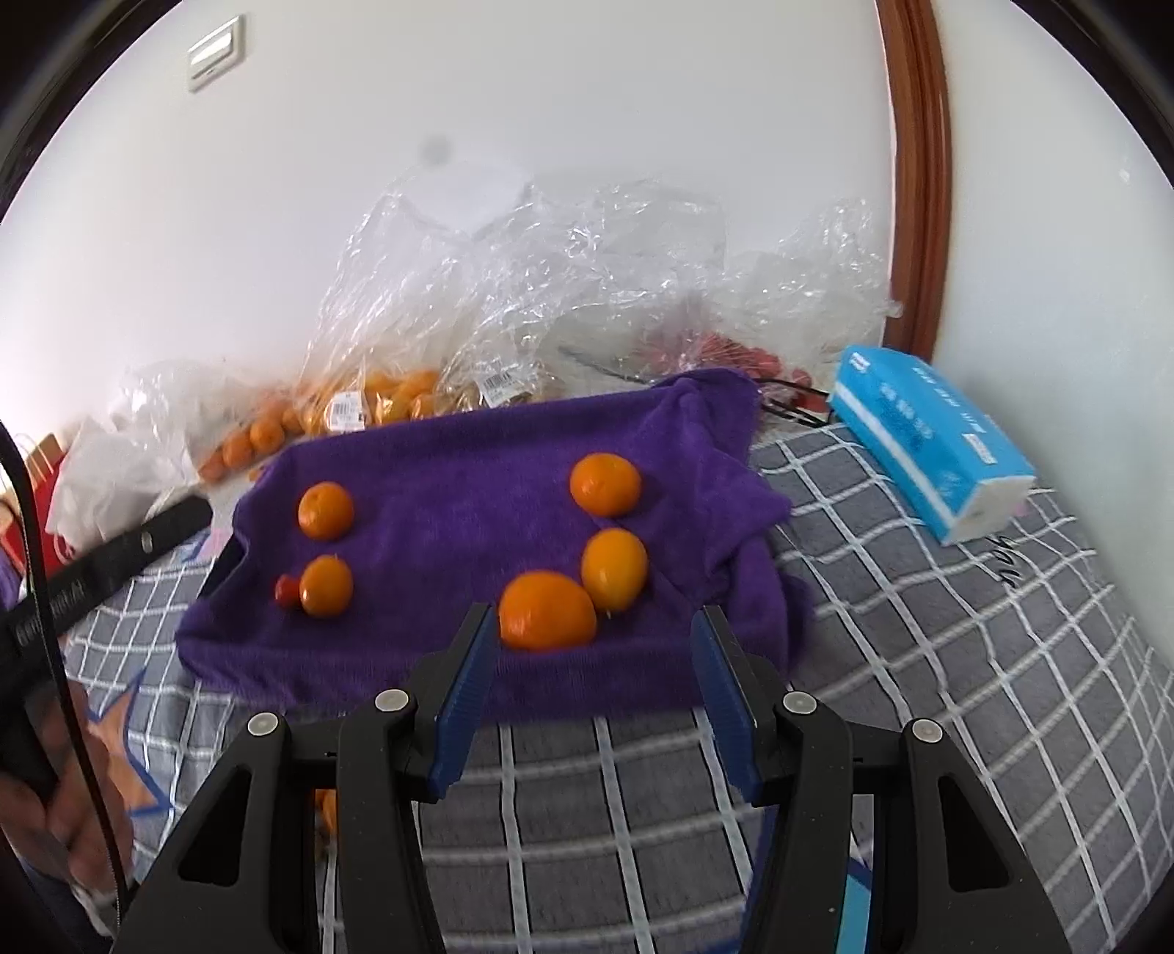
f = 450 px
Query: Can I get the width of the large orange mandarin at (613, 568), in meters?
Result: 0.031 meters
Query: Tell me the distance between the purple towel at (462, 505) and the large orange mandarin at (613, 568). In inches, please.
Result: 5.1 inches
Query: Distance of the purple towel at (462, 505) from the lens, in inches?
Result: 11.4 inches
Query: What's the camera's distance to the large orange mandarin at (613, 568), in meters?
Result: 0.207 meters
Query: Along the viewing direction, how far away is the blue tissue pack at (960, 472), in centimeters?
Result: 19.4 centimeters
